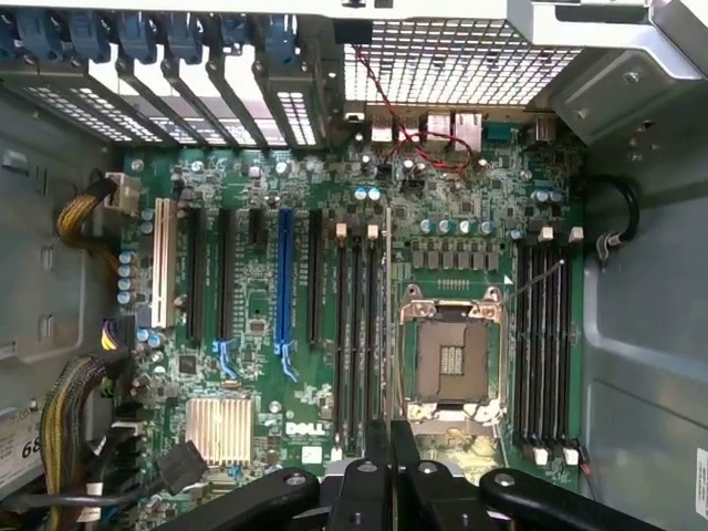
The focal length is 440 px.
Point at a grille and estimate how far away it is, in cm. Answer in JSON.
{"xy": [436, 61], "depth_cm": 21.2}
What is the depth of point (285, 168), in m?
0.303
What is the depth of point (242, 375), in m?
0.301
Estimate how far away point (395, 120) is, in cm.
28.8
